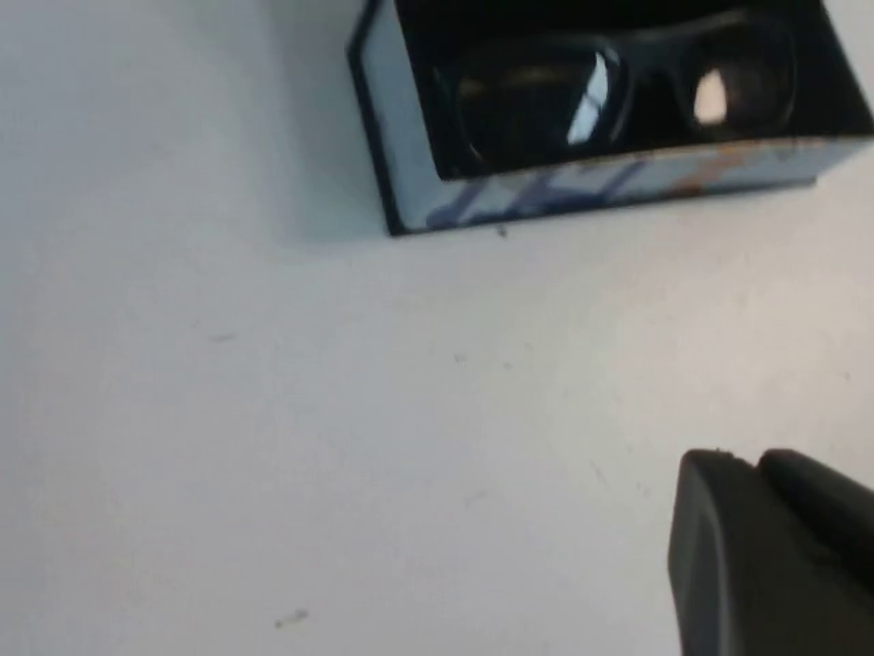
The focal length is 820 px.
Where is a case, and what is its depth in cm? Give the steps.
Position in the image: (601, 185)
Edge pixels: (364, 120), (847, 60)
Apparent size = √((847 − 364)² + (120 − 60)²) = 487 px
Actual size ≈ 16.6 cm
Distance from the camera = focal length × actual size ÷ apparent size = 820 × 16.6 ÷ 487 = 28.0 cm
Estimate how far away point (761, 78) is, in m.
0.270
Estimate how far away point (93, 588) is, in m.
0.202
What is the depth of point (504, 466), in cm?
23.7
